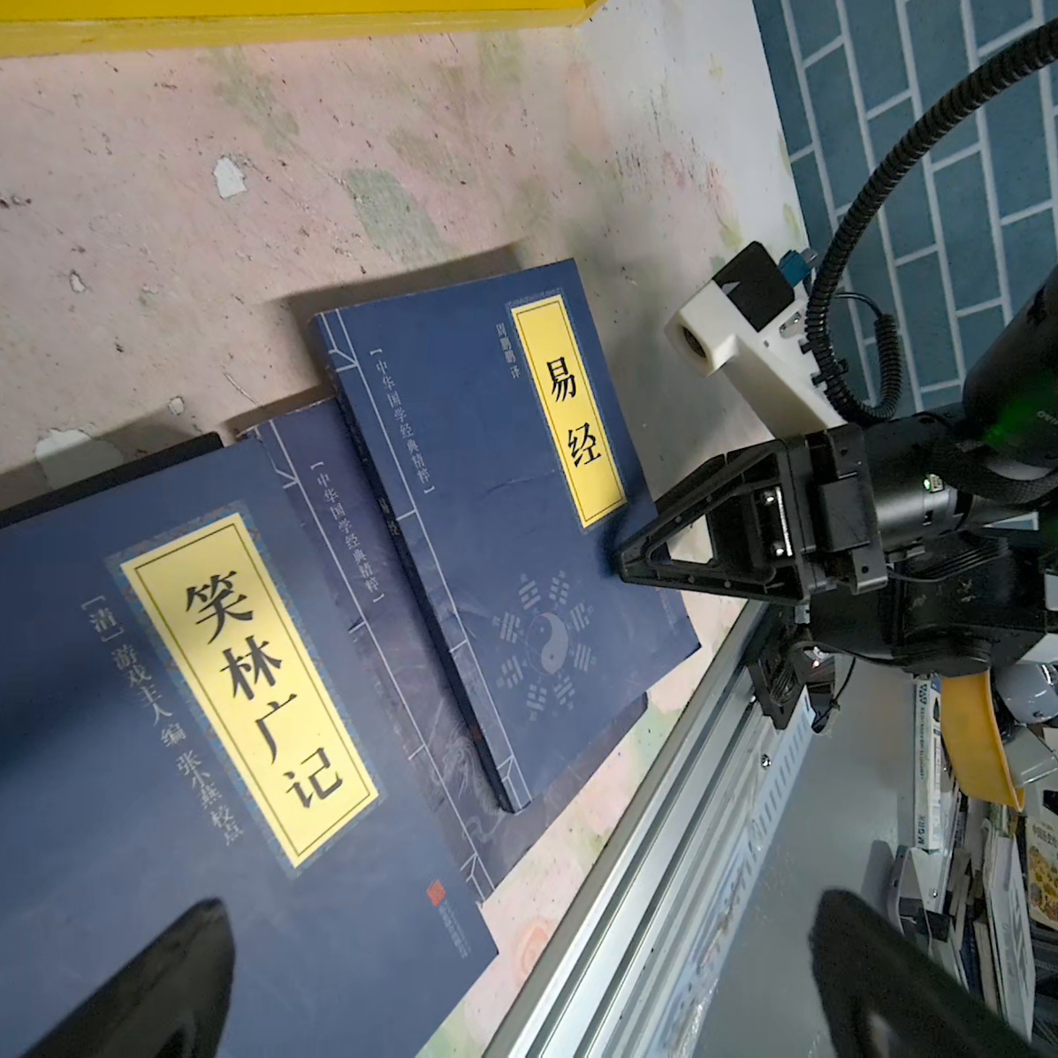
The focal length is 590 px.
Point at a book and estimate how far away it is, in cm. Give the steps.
Location: (475, 389)
Opposite edges: (443, 289), (590, 743)
Size in the image = sqrt((590 - 443)^2 + (743 - 289)^2) = 477 px
Actual size: about 18.0 cm
Distance from the camera = focal length * actual size / size in the image = 590 * 18.0 / 477 = 22.3 cm
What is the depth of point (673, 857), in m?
0.35
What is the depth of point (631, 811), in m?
0.33
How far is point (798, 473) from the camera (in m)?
0.24
